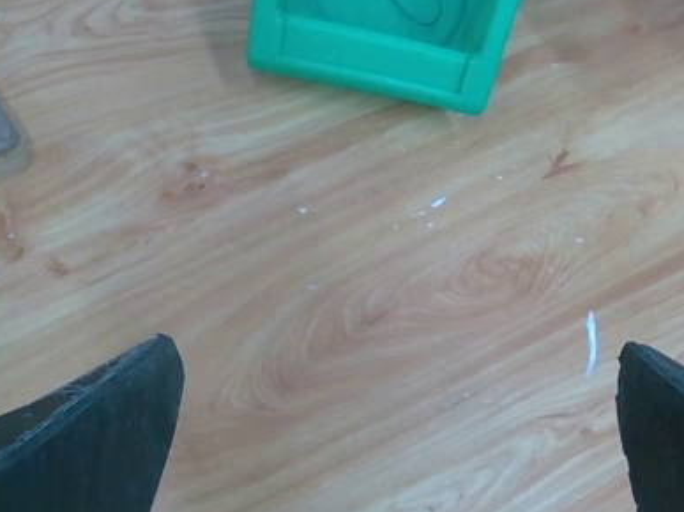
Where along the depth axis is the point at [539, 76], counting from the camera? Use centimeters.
42.9 centimeters.
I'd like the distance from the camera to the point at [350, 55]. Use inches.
14.6 inches.
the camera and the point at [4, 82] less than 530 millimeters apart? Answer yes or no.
Yes.
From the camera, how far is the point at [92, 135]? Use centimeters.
38.3 centimeters.
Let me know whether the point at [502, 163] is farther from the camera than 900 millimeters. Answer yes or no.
No.
